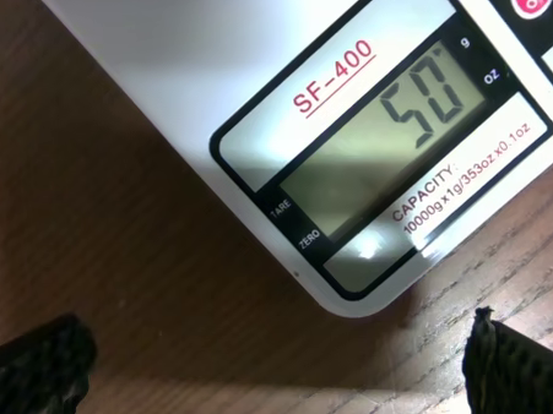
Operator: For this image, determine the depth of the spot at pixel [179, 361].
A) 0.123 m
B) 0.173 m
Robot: A)
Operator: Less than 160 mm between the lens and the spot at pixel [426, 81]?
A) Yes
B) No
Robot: A)
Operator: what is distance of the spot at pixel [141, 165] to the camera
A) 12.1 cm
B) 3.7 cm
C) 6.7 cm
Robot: A)
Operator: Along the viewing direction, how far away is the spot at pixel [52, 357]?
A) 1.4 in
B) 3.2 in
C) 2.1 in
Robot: B)
